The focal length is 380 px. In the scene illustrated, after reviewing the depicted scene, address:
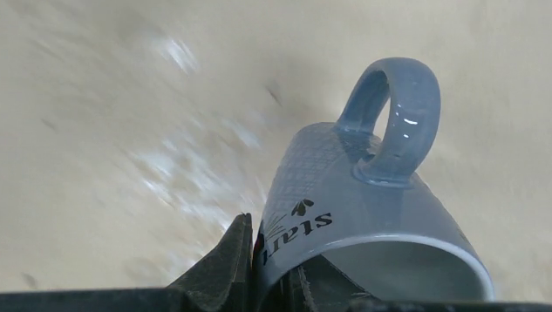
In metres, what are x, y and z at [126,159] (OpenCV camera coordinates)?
(-0.105, 0.003, 0.265)

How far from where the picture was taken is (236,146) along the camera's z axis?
25.9 centimetres

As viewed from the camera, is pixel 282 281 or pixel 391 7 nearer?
pixel 282 281

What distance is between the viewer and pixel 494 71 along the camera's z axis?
243 millimetres

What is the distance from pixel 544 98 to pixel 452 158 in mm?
67

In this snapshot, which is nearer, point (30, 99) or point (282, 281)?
point (282, 281)

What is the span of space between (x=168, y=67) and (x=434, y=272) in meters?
0.204

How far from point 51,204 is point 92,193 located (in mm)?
33

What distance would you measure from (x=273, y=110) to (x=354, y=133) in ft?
0.400

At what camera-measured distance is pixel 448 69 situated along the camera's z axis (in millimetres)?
244

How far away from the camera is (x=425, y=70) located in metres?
0.095

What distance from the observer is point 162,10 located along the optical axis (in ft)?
0.811

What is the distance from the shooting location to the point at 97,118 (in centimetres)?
26.1

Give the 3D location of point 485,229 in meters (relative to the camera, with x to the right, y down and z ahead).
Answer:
(0.146, 0.051, 0.260)

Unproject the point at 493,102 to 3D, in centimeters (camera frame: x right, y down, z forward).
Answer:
(14.0, -3.4, 24.6)

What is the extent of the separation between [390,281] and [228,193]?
0.500 feet

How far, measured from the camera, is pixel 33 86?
259 mm

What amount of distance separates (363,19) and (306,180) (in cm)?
16.4

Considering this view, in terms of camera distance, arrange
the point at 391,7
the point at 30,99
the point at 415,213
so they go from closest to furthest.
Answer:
the point at 415,213, the point at 391,7, the point at 30,99

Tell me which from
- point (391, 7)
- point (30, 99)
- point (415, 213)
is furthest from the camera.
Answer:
point (30, 99)

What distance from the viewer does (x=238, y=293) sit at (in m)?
0.075

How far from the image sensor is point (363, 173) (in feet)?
0.341

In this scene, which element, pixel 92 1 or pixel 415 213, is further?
pixel 92 1
